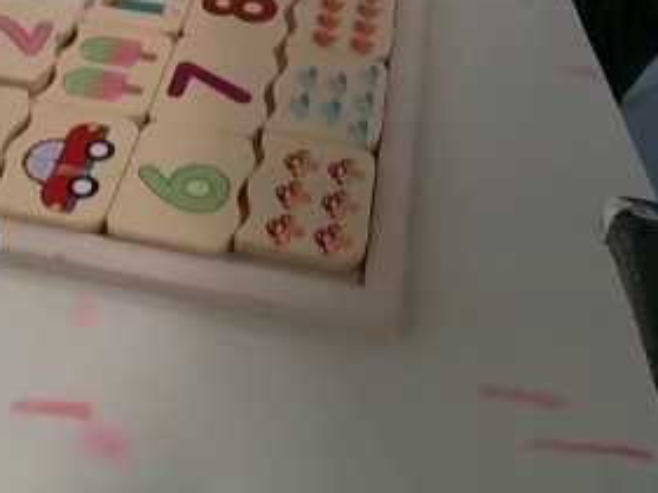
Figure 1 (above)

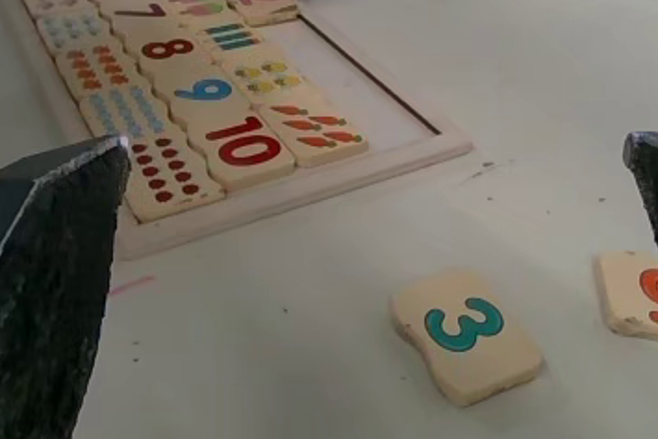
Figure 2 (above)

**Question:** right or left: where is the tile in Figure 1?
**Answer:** left

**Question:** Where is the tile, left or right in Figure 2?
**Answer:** right

